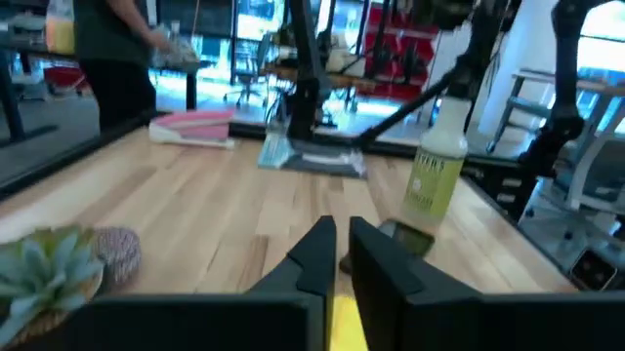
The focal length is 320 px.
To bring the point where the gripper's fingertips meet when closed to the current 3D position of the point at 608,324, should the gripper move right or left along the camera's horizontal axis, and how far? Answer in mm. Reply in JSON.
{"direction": "right", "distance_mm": 23}

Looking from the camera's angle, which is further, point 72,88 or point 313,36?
point 72,88

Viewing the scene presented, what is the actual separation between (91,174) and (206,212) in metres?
0.221

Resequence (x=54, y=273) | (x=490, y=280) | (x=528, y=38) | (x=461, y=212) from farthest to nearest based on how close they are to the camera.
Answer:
(x=528, y=38)
(x=461, y=212)
(x=490, y=280)
(x=54, y=273)

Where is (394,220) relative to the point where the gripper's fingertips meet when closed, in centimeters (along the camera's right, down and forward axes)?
(11.0, 4.6, 37.5)

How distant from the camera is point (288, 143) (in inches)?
28.94

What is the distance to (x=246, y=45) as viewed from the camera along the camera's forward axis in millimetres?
3374

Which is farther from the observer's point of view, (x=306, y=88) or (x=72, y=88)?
(x=72, y=88)

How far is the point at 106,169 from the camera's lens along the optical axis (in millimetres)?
534

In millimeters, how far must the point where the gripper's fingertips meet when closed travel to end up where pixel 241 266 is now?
278

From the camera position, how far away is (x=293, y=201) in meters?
0.515

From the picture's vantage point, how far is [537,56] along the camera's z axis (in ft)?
10.665

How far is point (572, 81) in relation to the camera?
27.45 inches

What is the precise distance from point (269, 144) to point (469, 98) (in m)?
0.419

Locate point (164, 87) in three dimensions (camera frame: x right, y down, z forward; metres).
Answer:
(-1.785, -1.081, 3.720)

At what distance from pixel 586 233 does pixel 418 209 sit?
184.1cm

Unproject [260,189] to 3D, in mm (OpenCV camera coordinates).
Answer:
(-94, 19, 542)

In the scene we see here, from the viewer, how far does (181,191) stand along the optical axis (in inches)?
19.71

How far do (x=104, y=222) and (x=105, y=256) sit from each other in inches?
5.44

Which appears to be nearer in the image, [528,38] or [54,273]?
[54,273]

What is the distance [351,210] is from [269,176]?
0.571ft

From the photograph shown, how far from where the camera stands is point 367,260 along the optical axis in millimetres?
79

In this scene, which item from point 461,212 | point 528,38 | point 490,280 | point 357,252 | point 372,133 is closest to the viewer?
point 357,252

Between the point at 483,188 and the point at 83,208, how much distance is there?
31.74 inches

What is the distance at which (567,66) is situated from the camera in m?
0.697

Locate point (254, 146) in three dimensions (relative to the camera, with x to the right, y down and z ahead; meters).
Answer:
(-0.140, -0.073, 0.730)

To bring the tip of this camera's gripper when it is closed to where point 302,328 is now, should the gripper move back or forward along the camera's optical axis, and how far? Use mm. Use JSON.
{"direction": "back", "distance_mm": 74}
